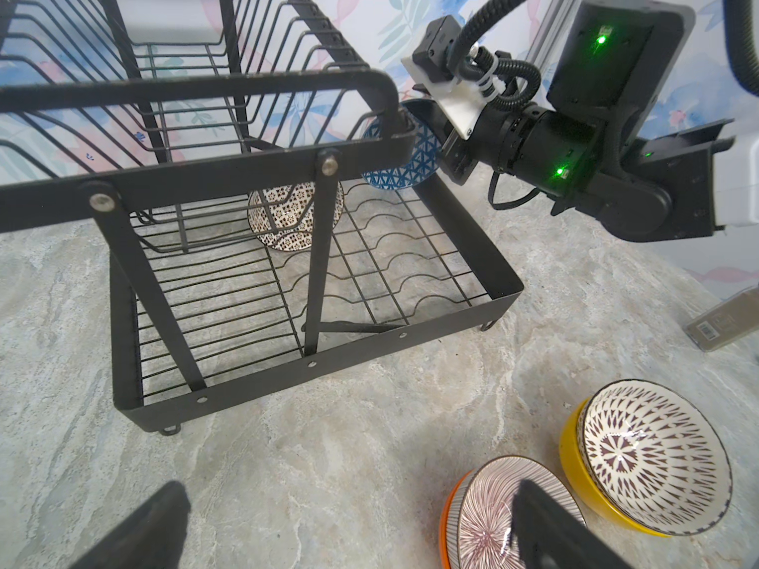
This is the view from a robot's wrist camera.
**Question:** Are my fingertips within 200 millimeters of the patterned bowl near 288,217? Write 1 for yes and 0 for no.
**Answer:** 0

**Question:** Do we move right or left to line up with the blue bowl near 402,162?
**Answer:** Right

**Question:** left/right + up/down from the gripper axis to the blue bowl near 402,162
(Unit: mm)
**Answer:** Right by 30 millimeters, up by 71 millimeters

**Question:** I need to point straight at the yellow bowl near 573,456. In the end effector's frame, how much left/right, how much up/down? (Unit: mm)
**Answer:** Right by 202 millimeters, down by 160 millimeters

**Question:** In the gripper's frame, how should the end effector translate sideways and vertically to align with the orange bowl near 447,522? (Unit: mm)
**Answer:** Right by 74 millimeters, down by 160 millimeters

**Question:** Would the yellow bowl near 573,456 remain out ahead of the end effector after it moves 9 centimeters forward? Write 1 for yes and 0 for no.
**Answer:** 1

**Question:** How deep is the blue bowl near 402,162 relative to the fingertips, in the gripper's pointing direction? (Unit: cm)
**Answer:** 13 centimeters

